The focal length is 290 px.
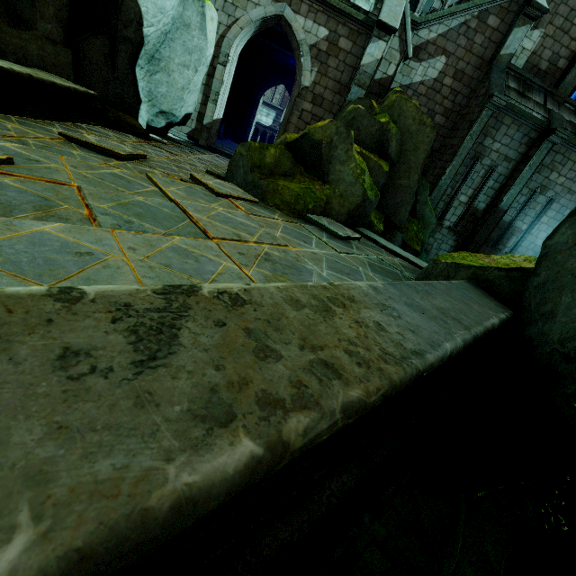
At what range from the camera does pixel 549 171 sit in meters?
13.0

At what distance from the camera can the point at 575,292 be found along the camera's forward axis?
2.47 m

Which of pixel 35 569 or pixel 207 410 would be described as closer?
pixel 35 569

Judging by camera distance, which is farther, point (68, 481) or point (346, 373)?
point (346, 373)

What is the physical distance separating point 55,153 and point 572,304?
241 inches

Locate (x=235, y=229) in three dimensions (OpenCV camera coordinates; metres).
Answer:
(-0.71, -0.79, 3.91)

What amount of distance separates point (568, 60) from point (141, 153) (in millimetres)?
17330

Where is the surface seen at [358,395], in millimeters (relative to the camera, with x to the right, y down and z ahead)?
(229, 349, 934)

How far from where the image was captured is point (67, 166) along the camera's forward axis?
3.72m

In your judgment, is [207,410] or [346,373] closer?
[207,410]

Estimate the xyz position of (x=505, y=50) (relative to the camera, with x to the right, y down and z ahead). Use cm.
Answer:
(872, -951, 1155)

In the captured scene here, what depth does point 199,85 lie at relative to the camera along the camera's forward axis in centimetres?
928

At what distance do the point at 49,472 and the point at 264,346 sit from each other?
590 mm

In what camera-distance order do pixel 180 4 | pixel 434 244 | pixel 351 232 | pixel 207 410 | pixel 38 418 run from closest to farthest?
pixel 38 418, pixel 207 410, pixel 351 232, pixel 180 4, pixel 434 244

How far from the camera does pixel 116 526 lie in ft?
1.45

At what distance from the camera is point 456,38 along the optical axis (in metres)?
11.7

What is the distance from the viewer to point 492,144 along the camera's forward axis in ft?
41.0

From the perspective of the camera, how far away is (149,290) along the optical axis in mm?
982

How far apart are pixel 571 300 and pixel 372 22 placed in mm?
12328

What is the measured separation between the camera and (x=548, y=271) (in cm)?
292

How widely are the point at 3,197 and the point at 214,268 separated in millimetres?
1893

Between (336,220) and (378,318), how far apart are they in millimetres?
5876

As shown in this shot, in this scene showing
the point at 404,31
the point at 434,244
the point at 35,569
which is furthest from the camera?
the point at 434,244
